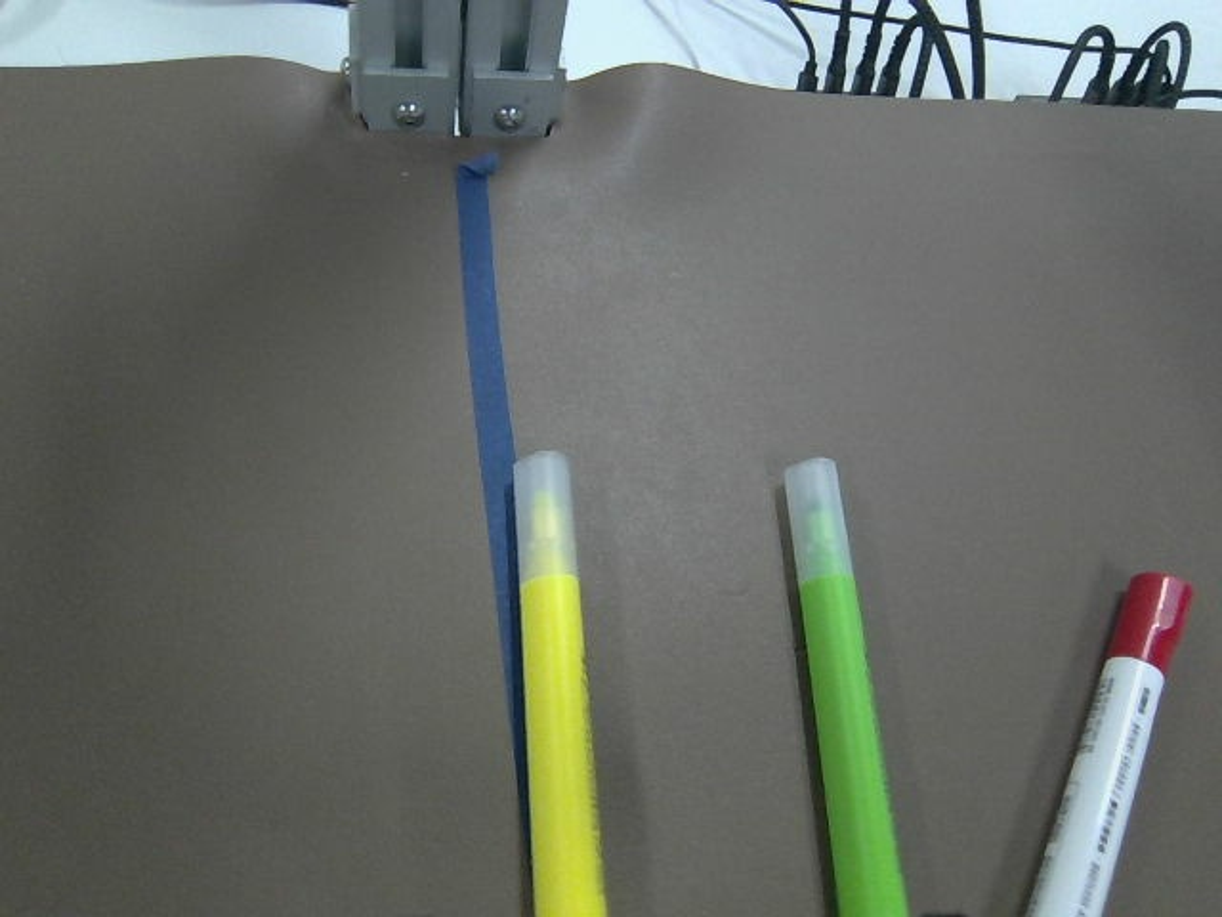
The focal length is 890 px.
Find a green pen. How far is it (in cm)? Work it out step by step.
Location: (846, 725)
Opposite edges: (813, 693), (870, 686)
Apparent size = sqrt((870 - 813)**2 + (693 - 686)**2) = 57 px
Actual size ~ 1.4 cm
Distance from the camera = focal length * actual size / apparent size = 890 * 1.4 / 57 = 21.9 cm
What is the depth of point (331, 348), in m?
0.26
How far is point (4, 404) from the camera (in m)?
0.23
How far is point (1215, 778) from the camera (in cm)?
24.4
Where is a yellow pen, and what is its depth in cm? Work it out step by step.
Location: (566, 854)
Opposite edges: (526, 687), (585, 683)
Apparent size = sqrt((585 - 526)**2 + (687 - 683)**2) = 59 px
Actual size ~ 1.4 cm
Distance from the camera = focal length * actual size / apparent size = 890 * 1.4 / 59 = 21.1 cm
